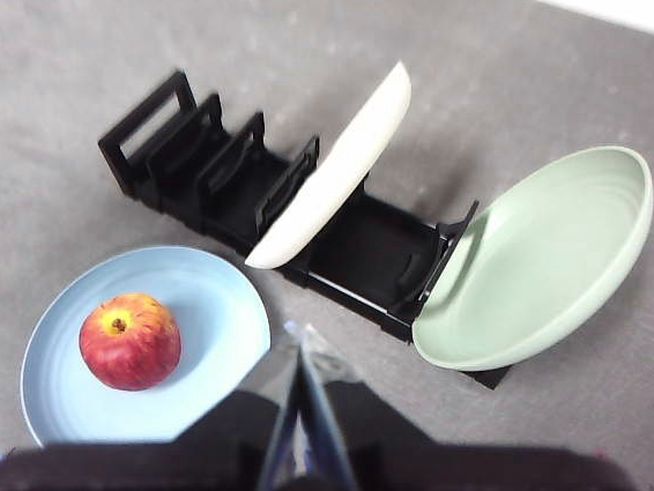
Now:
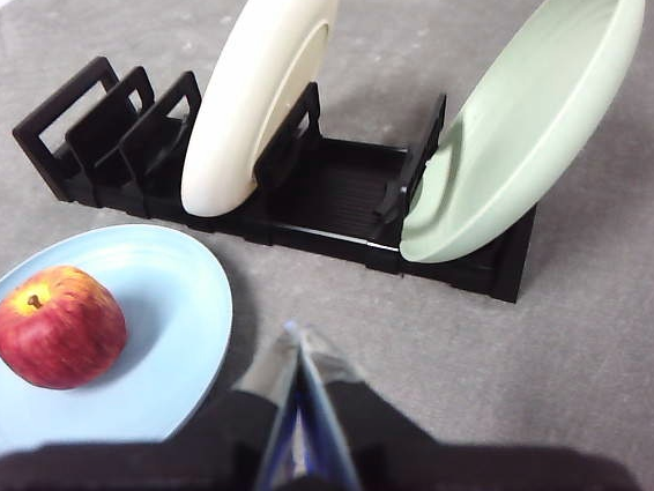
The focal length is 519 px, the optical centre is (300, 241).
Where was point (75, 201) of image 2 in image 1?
[140, 201]
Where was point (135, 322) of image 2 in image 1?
[186, 336]
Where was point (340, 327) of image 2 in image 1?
hidden
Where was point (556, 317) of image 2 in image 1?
[521, 409]
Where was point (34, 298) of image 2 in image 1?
[117, 321]
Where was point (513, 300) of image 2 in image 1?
[492, 387]
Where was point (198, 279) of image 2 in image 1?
[242, 309]
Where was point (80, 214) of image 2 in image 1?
[143, 215]
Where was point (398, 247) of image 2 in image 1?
[410, 325]
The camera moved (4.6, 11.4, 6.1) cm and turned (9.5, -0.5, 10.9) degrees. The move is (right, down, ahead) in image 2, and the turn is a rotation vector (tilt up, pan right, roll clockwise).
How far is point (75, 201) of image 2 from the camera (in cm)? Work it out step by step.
Match in image 1: (140, 201)
Lens distortion: small
Without the rotation = (140, 201) rotated by (-9.5, 0.5, -10.9) degrees = (148, 317)
Parallax in y = 317 − 201 = 116 px
Pixels from centre = 317 − 241 = 76 px
Depth = (focal length × move down − pixels from centre × move ahead) / parallax = (519 × 11.4 − 76 × 6.1) / 116 = (5916.6 − 463.6) / 116 = 5453 / 116 = 47.0 cm
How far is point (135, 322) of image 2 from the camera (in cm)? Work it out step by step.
Match in image 1: (186, 336)
Lens distortion: small
Without the rotation = (186, 336) rotated by (-9.5, 0.5, -10.9) degrees = (215, 449)
Parallax in y = 449 − 322 = 127 px
Pixels from centre = 449 − 241 = 208 px
Depth = (focal length × move down − pixels from centre × move ahead) / parallax = (519 × 11.4 − 208 × 6.1) / 127 = (5916.6 − 1268.8) / 127 = 4647.8 / 127 = 36.6 cm
